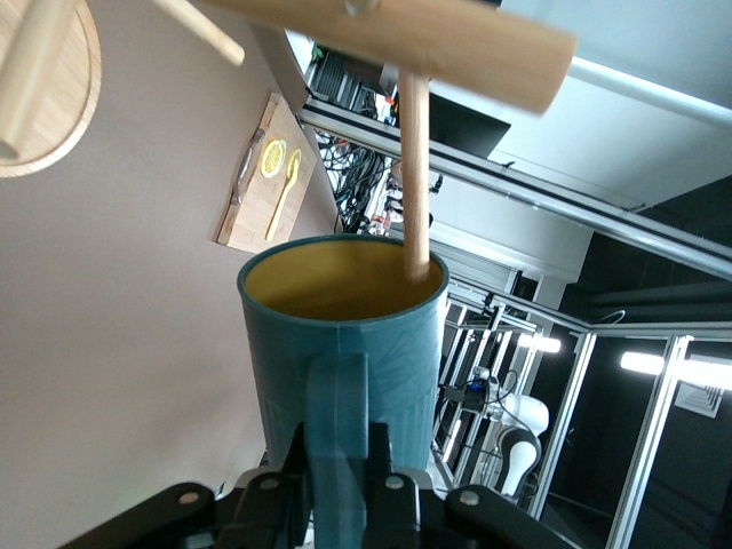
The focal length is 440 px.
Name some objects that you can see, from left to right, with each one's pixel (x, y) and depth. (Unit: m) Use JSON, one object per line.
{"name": "wooden cutting board", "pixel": [244, 228], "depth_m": 0.692}
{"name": "yellow lemon slice", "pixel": [273, 156], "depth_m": 0.686}
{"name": "yellow spoon", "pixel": [294, 161], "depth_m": 0.797}
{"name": "wooden mug tree", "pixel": [471, 45], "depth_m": 0.124}

